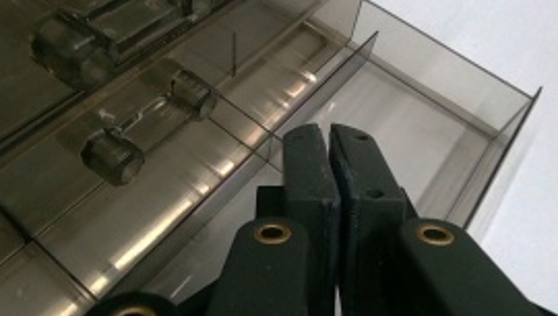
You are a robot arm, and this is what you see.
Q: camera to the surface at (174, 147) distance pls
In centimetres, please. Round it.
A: About 17cm.
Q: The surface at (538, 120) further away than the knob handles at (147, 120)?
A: Yep
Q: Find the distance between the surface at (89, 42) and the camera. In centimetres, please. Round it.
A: About 7cm.
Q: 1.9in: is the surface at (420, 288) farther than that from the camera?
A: Yep
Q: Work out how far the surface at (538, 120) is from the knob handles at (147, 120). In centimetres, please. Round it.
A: About 17cm, straight-line.
